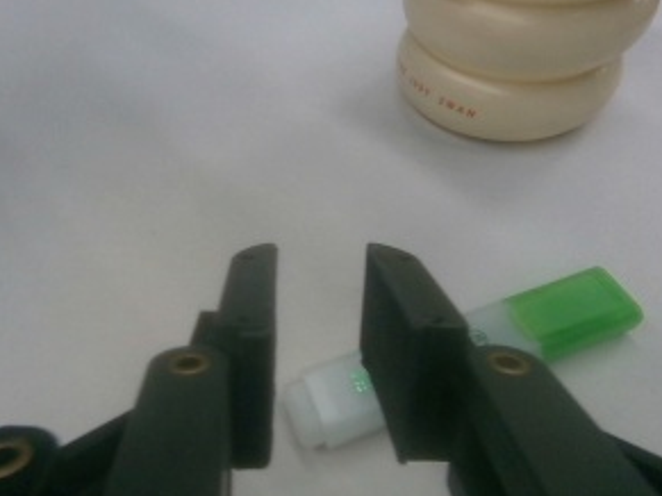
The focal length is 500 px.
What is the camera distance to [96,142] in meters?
0.247

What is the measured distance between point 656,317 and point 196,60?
0.862 ft

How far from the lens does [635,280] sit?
0.196 m

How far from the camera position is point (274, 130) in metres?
0.251

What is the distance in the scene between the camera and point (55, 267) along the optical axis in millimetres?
198

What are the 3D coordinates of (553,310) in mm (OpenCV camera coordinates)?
(73, 21, 171)

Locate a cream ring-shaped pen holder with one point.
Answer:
[524,55]

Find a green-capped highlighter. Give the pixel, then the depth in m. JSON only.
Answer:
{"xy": [567, 310], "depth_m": 0.171}

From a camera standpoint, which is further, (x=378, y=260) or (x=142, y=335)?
(x=142, y=335)

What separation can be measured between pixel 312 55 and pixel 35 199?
17.4cm

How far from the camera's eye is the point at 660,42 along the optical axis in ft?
0.974

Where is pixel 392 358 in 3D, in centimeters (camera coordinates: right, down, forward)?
(1.0, 1.9, 8.6)

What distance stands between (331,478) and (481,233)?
114 millimetres

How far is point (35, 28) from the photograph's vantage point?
32.1 centimetres

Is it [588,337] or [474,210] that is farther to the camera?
[474,210]

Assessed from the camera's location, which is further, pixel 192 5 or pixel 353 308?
pixel 192 5

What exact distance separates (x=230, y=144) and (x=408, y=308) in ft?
0.614

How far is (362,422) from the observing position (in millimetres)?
149

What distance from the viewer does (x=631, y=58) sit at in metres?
0.288
